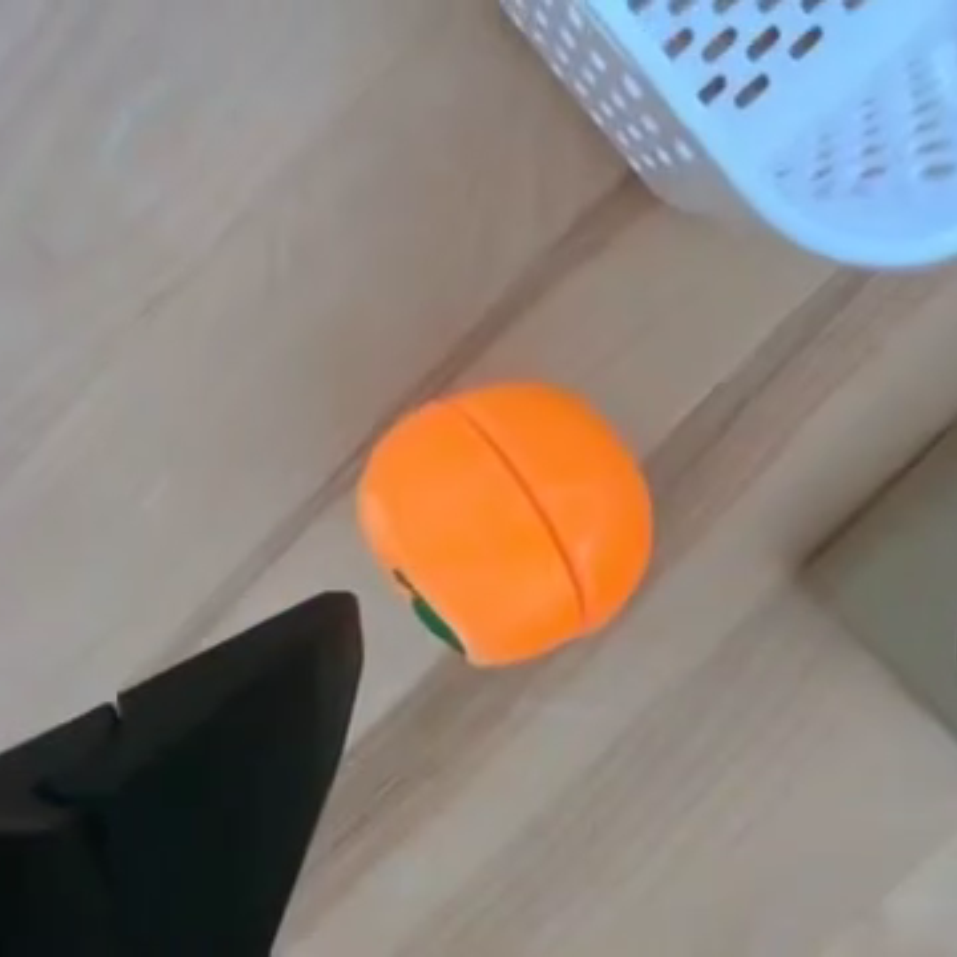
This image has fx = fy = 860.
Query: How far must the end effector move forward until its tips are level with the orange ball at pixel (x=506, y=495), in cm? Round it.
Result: 4
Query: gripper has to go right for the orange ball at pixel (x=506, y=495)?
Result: no
